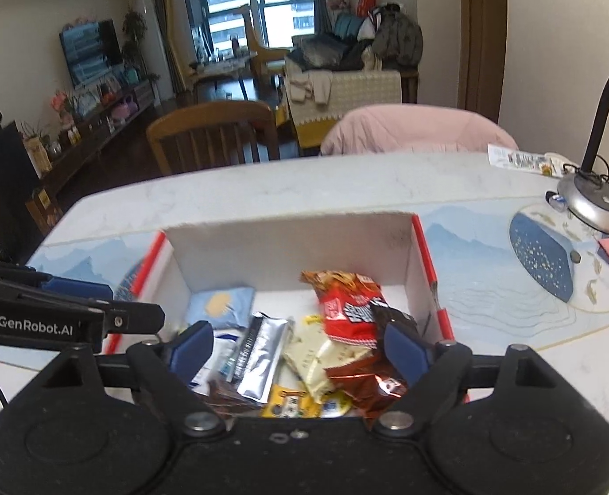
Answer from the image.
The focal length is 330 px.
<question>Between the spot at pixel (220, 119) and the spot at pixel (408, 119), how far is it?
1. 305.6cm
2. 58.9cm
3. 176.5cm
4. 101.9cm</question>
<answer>2</answer>
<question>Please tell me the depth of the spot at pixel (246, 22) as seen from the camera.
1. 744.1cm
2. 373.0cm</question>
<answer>2</answer>
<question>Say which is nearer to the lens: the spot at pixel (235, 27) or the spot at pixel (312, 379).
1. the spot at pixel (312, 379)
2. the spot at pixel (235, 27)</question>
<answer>1</answer>
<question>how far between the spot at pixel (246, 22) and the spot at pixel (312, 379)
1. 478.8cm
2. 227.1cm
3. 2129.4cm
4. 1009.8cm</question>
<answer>1</answer>
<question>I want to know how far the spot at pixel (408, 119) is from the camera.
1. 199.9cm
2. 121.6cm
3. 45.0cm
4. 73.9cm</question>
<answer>4</answer>
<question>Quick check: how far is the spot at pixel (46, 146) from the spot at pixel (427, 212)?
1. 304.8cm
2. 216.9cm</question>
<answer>1</answer>
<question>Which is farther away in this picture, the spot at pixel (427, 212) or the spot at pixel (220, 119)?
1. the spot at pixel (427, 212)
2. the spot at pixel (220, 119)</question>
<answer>2</answer>
